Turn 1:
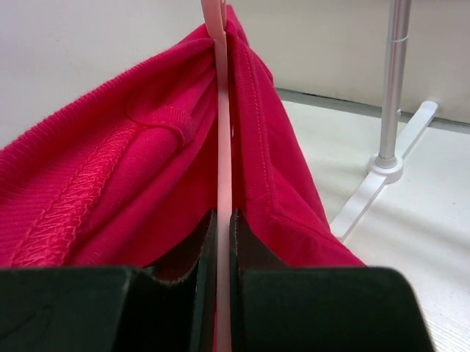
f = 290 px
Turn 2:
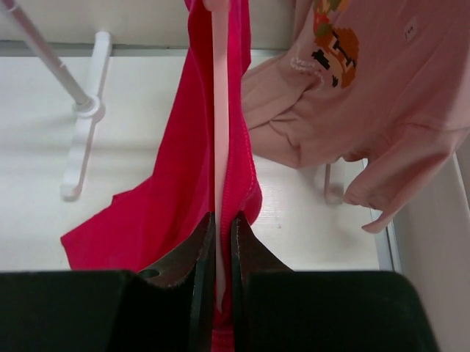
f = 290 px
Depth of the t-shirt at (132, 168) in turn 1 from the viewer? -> The picture puts the t-shirt at (132, 168) in turn 1 at a depth of 115 mm.
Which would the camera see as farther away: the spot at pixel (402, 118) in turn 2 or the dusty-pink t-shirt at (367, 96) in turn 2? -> Seen from the camera, of the spot at pixel (402, 118) in turn 2 and the dusty-pink t-shirt at (367, 96) in turn 2 the further one is the dusty-pink t-shirt at (367, 96) in turn 2.
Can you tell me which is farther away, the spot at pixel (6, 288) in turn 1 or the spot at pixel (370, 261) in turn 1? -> Looking at the spot at pixel (6, 288) in turn 1 and the spot at pixel (370, 261) in turn 1, the one further back is the spot at pixel (370, 261) in turn 1.
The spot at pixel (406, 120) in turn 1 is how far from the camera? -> From the lens, the spot at pixel (406, 120) in turn 1 is about 609 mm away.
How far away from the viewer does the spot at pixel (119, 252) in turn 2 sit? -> Seen from the camera, the spot at pixel (119, 252) in turn 2 lies at a depth of 504 mm.
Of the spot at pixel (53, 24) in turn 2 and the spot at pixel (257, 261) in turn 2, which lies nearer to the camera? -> Between the spot at pixel (257, 261) in turn 2 and the spot at pixel (53, 24) in turn 2, the nearer to the camera turns out to be the spot at pixel (257, 261) in turn 2.
